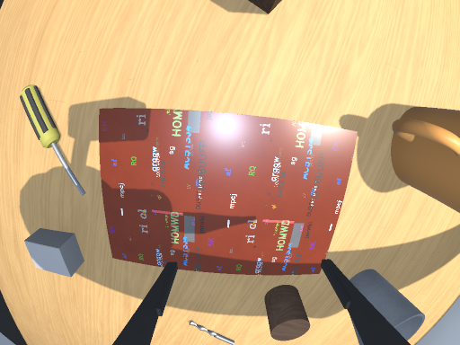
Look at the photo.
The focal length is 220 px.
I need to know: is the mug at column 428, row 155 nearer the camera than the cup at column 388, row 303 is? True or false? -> true
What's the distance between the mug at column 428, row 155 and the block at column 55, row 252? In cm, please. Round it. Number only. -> 33
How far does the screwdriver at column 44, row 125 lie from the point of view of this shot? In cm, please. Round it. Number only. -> 14
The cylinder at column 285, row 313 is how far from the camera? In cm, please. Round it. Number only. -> 17
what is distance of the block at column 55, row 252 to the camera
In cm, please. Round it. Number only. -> 16
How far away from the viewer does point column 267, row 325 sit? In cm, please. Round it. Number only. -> 23
